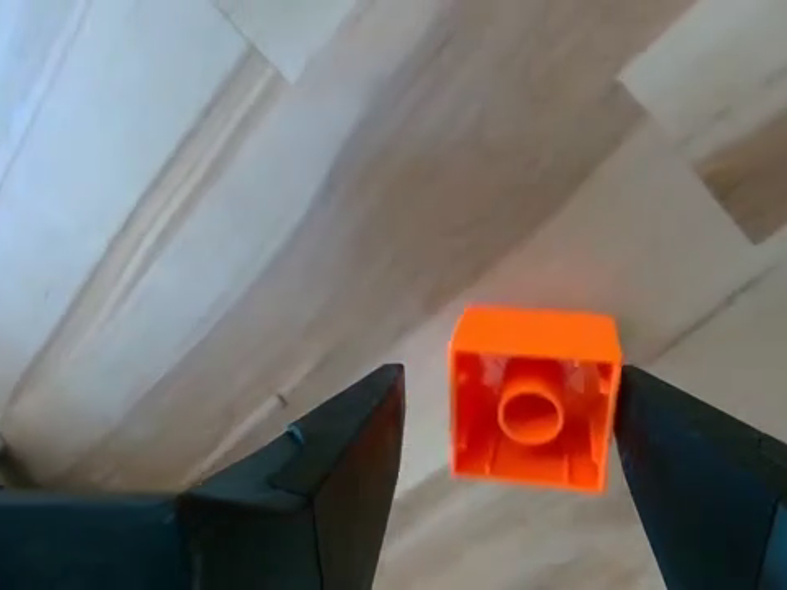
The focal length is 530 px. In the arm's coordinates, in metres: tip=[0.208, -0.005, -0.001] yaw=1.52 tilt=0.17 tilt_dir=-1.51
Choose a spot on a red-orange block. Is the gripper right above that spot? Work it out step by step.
Red-orange block: at (533, 399)
Spot straight below the gripper: (517, 392)
Offset right in the image ≈ 0.003 m
Offset up in the image ≈ -0.002 m
Image right, in the arm's axes = (cos(yaw), sin(yaw)) = (cos(1.52), sin(1.52)) = (0.051, 0.999)
Image up, in the arm's axes = (-sin(yaw), cos(yaw)) = (-0.999, 0.051)
Move = offset right × image right + offset up × image up = 0.003 × (0.051, 0.999) + (-0.002) × (-0.999, 0.051) = (0.002, 0.003) m
Goal = tip + move = (0.208, -0.005) + (0.002, 0.003) = (0.210, -0.002) m
Distance to move = √(0.002² + 0.003²) = 0.004 m
Lined up (within 0.02 m)? 0.004 < 0.02, so yes
